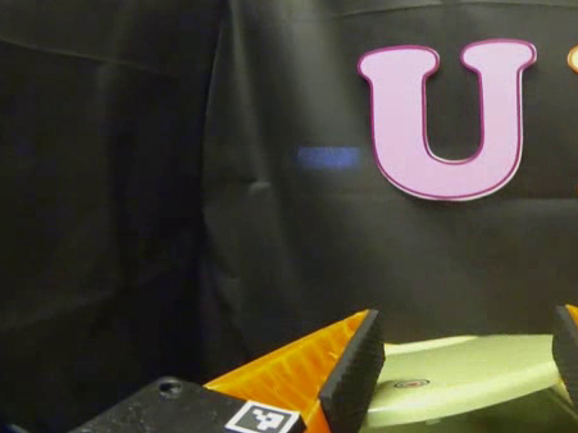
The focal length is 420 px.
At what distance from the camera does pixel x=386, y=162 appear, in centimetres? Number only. 64.9
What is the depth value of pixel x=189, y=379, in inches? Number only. 29.1
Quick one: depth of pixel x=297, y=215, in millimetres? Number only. 769
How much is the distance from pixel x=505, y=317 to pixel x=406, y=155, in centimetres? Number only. 36.2
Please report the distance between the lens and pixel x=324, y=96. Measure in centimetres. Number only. 68.5
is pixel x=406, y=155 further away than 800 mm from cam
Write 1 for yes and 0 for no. 0
